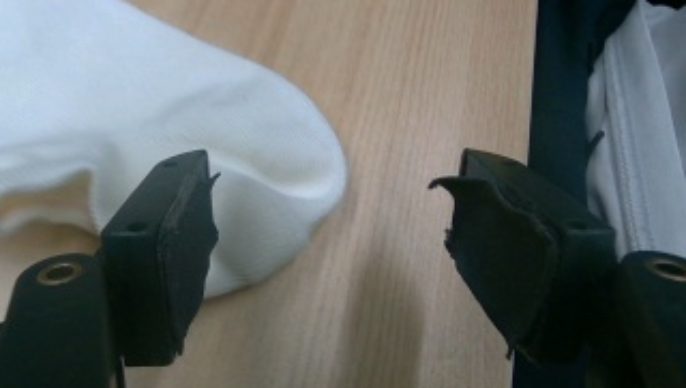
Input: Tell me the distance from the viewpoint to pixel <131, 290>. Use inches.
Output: It's about 2.8in away.
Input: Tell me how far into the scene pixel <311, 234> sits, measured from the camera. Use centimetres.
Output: Approximately 12.7cm.
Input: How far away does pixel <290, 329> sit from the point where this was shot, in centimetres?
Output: 11.6cm.
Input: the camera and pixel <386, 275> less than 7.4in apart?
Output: yep
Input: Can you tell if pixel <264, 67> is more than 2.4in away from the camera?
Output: yep
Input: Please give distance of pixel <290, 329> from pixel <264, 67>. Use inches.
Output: About 3.1in apart.
